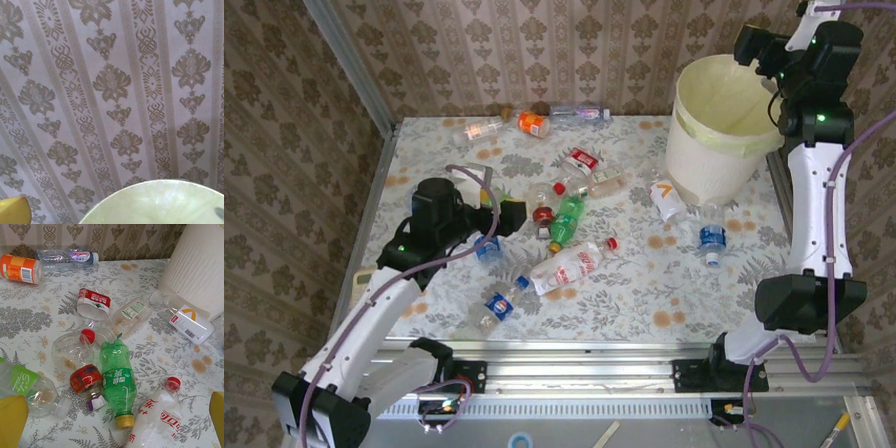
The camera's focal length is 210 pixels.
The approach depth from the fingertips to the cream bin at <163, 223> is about 19.7 centimetres.
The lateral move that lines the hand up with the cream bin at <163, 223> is 5.6 centimetres to the right.
